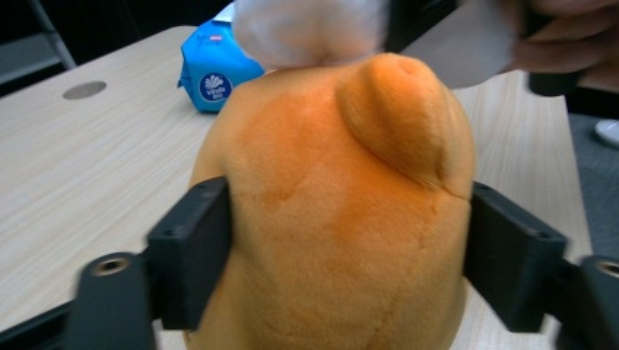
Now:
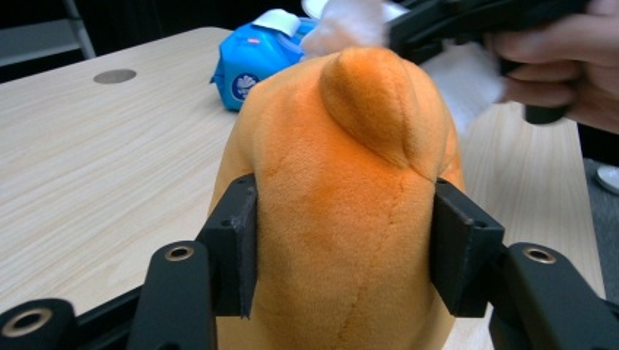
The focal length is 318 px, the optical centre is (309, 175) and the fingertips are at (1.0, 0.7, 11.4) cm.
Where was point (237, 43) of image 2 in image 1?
[199, 42]
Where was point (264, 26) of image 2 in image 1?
[225, 21]
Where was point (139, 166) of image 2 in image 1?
[112, 183]
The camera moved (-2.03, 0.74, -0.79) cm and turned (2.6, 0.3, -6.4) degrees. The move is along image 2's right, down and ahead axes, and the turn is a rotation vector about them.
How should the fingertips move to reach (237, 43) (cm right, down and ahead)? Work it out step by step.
Same point in image 1: (199, 42)
Lens distortion: small
Without the rotation = (199, 42) rotated by (-2.6, -0.3, 6.4) degrees = (214, 47)
Shift in x = 214 − 237 = -23 px
Pixels from centre = 214 − 309 = -95 px
Depth = (focal length × move right − pixels from centre × move ahead) / shift = (318 × (-2.03) − (-95) × (-0.79)) / (-23) = (-645.54 − 75.05) / (-23) = -720.59 / (-23) = 31.3 cm
Right of the camera ≈ -7.2 cm
Down from the camera ≈ -13.1 cm
Offset = (right, down, depth) − fingertips = (-7.2, -13.1, 31.3) − (1.0, 0.7, 11.4) = (-8.2, -13.8, 19.9) cm
Between the fingers? no
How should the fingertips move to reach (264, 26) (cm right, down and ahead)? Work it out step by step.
Same point in image 1: (225, 21)
Lens distortion: small
Without the rotation = (225, 21) rotated by (-2.6, -0.3, 6.4) degrees = (242, 30)
Shift in x = 242 − 264 = -22 px
Pixels from centre = 242 − 309 = -67 px
Depth = (focal length × move right − pixels from centre × move ahead) / shift = (318 × (-2.03) − (-67) × (-0.79)) / (-22) = (-645.54 − 52.93) / (-22) = -698.47 / (-22) = 31.7 cm
Right of the camera = (x − centre x) × depth / focal length = (264 − 309) × 31.7 / 318 = -4.5 cm
Down from the camera = (y − centre y) × depth / focal length = (26 − 175) × 31.7 / 318 = -14.9 cm
Offset = (right, down, depth) − fingertips = (-4.5, -14.9, 31.7) − (1.0, 0.7, 11.4) = (-5.5, -15.6, 20.3) cm
Between the fingers? no
